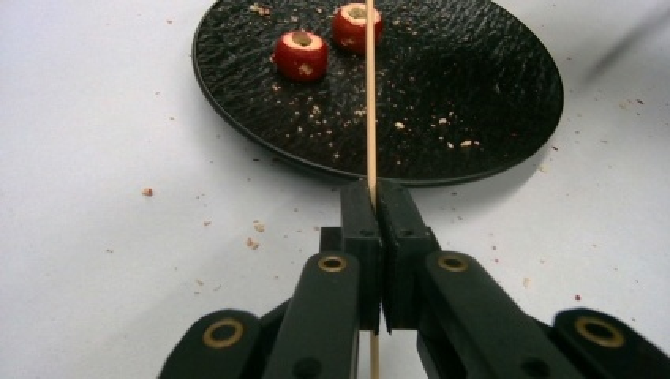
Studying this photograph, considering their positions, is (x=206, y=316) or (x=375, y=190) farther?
(x=375, y=190)

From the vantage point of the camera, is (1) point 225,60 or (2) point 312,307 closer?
(2) point 312,307

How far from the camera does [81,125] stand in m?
0.173

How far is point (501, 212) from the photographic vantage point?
6.43 inches

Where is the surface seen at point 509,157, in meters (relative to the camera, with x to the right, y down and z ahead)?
(0.079, -0.015, 0.155)

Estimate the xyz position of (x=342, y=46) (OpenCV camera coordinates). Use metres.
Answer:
(0.004, -0.088, 0.211)

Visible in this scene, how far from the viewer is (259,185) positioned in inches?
6.32

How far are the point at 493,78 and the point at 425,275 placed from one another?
0.583 ft

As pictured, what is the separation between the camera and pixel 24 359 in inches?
4.43

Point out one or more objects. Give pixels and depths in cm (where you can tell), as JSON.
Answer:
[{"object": "thin wooden skewer", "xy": [368, 101]}, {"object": "black plate", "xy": [490, 119], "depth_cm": 18.1}]

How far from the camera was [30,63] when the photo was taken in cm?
19.6

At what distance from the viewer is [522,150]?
158 mm

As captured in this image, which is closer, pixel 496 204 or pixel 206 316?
pixel 206 316

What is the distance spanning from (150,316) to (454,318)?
11.2 centimetres

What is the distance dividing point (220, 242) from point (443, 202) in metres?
0.103

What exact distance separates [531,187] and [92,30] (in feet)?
0.919

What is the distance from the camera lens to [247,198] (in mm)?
156

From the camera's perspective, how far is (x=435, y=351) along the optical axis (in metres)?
0.069
